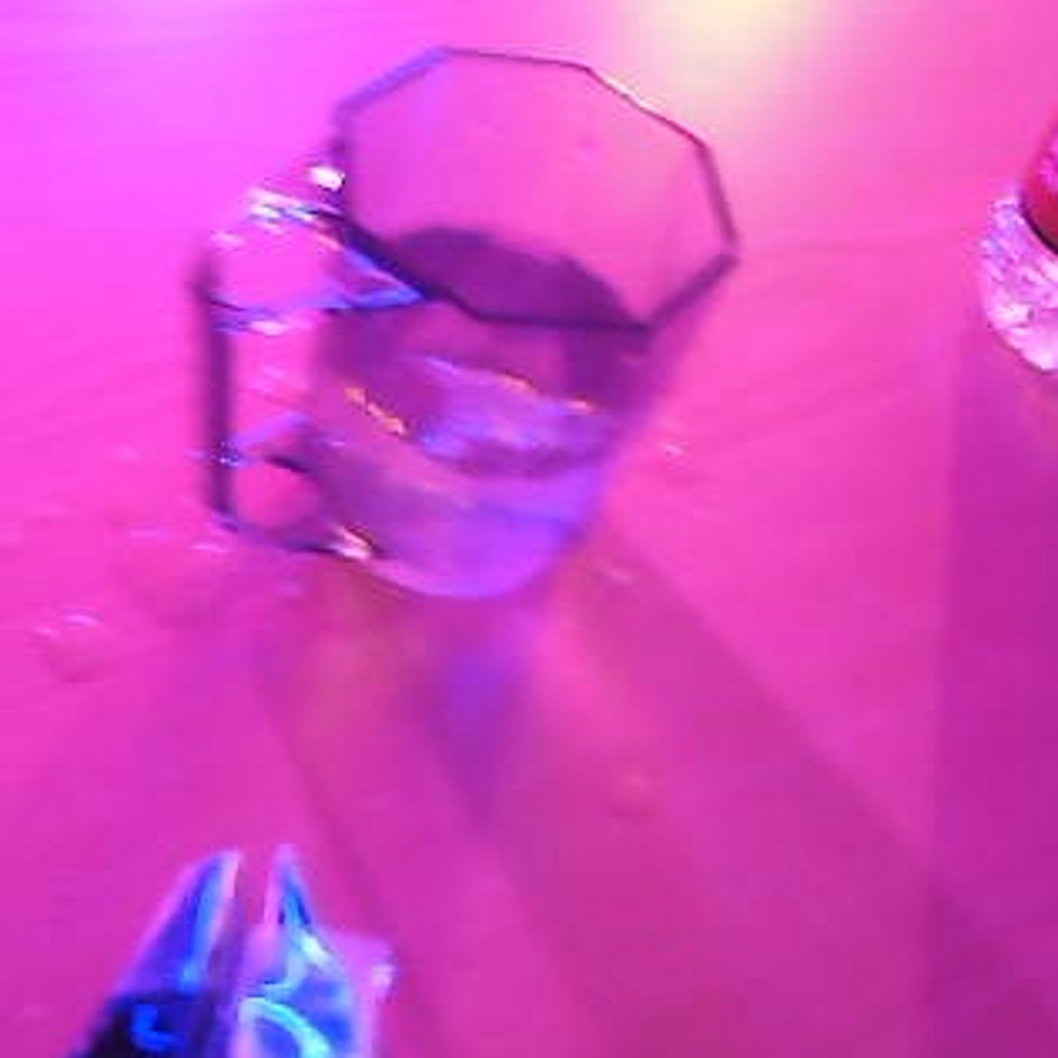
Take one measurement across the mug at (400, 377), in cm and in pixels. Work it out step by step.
Real span ≈ 12.2 cm
Endpoints: (307, 546), (574, 66)
Apparent span = √((574 - 307)² + (546 - 66)²) = 549 px
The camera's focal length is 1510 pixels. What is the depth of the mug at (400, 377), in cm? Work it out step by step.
Depth = focal length · real span / apparent span = 1510 · 12.2 / 549 = 33.6 cm
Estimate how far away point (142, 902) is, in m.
0.29
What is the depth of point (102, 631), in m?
0.33
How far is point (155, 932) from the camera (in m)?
0.29
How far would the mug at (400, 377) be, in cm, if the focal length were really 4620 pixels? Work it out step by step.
Depth = focal length · real span / apparent span = 4620 · 12.2 / 549 = 102.7 cm
